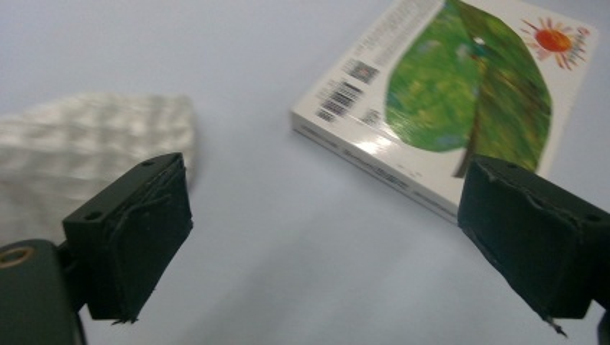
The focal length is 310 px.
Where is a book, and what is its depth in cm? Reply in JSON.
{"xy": [452, 85], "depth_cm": 18.2}
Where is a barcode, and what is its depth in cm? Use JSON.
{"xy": [341, 99], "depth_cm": 17.6}
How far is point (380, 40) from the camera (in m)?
0.200
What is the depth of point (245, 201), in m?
0.163
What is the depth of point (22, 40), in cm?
22.4
